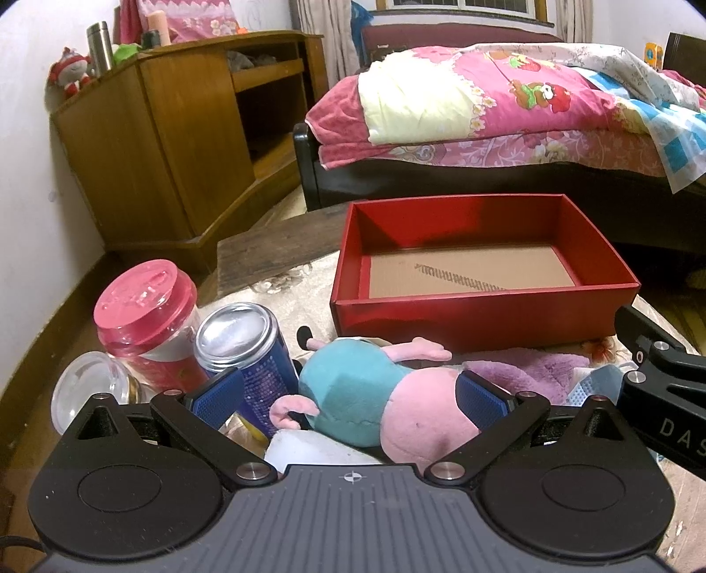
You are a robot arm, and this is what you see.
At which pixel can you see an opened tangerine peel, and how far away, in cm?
I don't see an opened tangerine peel.

Give the pixel coordinates of the blue can.
column 251, row 352

What's the distance from my viewpoint to the empty red box at pixel column 481, row 304?
Looks like 24.7 centimetres.

the depth at the point at column 346, row 116?
50.1 centimetres from the camera.

Length of the straight line joining the point at column 178, row 197 and the point at column 430, row 94?
About 63.1 centimetres, straight-line.

Where in the image do you see the pink-lidded jar, and how far from the camera (in cm)?
column 145, row 313, 17.4 centimetres

is there a purple soft cloth here
Yes.

